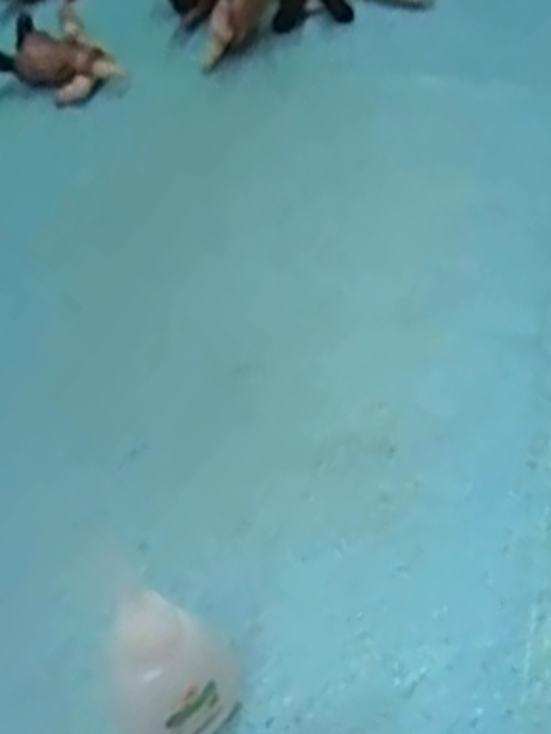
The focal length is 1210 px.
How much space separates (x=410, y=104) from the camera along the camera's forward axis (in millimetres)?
526

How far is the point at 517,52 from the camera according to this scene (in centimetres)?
54.2

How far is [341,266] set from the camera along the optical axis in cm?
47.6

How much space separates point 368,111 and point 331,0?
0.072 meters

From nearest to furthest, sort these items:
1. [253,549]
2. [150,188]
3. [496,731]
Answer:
[496,731]
[253,549]
[150,188]

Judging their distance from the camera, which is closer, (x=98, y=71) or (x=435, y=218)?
(x=435, y=218)

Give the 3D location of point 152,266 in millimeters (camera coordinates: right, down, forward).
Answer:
(-49, -40, 481)

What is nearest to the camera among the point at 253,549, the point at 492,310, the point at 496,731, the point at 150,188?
the point at 496,731

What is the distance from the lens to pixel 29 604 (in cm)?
39.0

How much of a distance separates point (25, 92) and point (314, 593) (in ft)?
0.948

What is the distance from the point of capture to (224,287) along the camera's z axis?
1.557 ft

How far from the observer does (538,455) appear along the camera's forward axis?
405mm

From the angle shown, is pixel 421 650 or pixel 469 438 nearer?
pixel 421 650

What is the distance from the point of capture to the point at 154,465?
42.0 centimetres

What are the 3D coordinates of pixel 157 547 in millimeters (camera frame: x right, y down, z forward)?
(-38, 59, 398)

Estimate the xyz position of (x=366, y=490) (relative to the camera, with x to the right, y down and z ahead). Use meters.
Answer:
(0.031, 0.041, 0.405)

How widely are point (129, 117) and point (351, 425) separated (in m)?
0.198

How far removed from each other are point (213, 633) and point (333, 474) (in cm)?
6.9

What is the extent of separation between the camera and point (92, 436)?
43.0cm

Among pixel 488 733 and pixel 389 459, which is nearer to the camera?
pixel 488 733

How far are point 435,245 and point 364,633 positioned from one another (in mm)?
172

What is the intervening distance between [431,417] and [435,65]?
0.658ft

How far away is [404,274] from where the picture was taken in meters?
0.471
